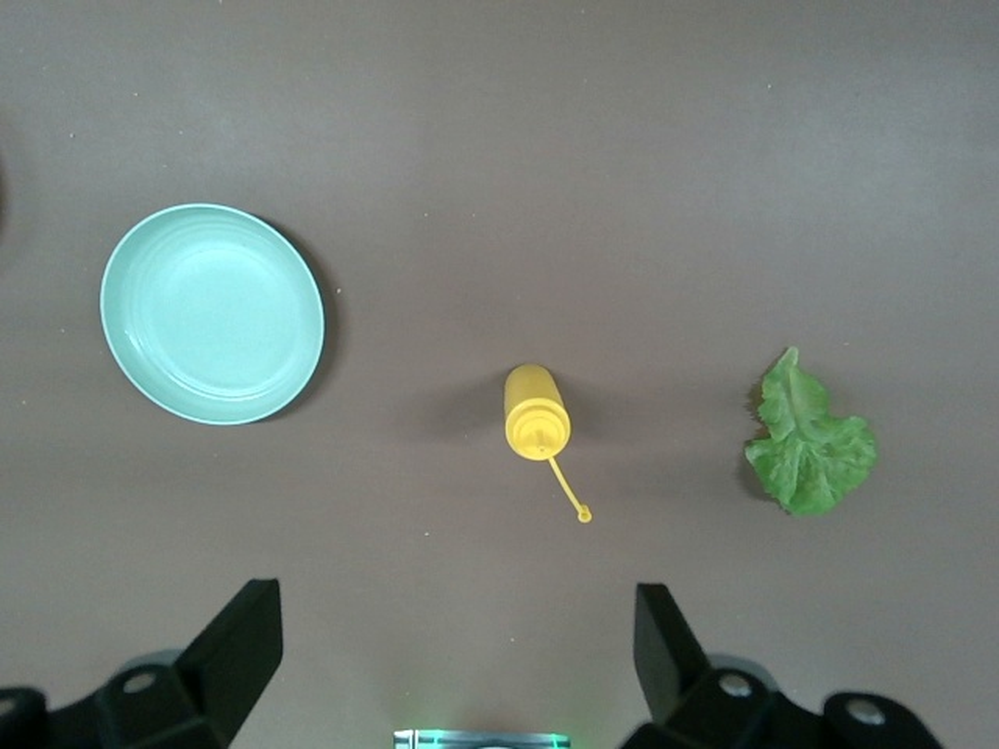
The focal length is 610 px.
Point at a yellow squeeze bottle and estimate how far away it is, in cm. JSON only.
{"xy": [539, 428], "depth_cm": 43.1}
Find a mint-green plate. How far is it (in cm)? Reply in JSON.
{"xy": [209, 297], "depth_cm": 55.1}
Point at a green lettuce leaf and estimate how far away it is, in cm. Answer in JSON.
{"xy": [817, 456], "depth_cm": 57.9}
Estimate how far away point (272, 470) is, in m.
0.60
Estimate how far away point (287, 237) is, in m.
0.54
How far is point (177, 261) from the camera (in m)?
0.54
